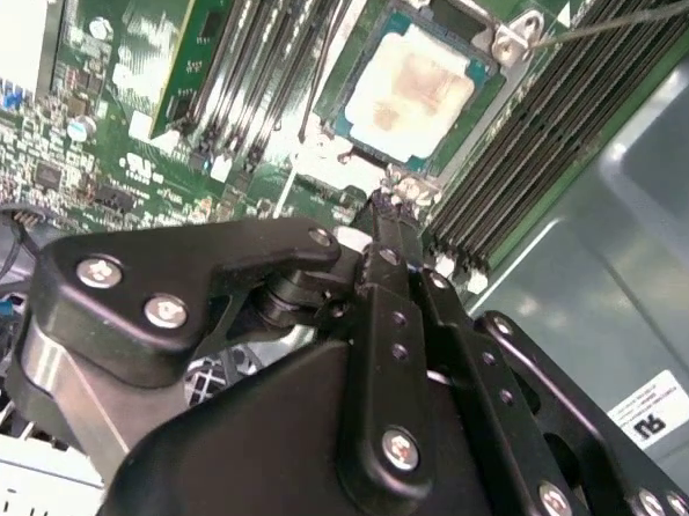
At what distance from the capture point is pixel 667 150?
0.178m

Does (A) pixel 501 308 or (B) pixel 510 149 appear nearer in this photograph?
(B) pixel 510 149

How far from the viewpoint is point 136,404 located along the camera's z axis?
6.6 centimetres

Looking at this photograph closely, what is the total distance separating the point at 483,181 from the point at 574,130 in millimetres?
44

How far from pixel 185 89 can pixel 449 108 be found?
0.345 ft

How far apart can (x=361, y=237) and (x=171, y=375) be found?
0.268 feet

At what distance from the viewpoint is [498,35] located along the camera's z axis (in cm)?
17.5

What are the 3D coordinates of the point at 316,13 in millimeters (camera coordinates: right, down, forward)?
(-11, -94, 175)

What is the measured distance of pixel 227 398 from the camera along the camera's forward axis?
66 millimetres

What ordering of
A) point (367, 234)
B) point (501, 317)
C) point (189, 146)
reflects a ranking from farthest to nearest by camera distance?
point (189, 146), point (367, 234), point (501, 317)

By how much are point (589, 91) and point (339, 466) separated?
0.191 m

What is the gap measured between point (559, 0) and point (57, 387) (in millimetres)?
200

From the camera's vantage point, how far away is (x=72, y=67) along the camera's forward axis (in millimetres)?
189

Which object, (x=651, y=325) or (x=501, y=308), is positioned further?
(x=501, y=308)

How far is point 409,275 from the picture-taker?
13.1 centimetres

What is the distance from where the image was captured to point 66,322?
0.065m

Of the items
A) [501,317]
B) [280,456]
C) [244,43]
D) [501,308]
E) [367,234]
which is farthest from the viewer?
[501,308]

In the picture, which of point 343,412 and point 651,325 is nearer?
point 343,412

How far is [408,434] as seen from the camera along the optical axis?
0.066 meters

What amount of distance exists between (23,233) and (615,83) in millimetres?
289

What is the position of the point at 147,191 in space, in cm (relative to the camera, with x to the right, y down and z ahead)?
(-9.5, -3.2, 22.3)

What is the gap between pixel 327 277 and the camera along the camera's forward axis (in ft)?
0.371

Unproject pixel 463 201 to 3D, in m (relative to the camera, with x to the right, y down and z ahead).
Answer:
(0.057, -0.027, 0.218)
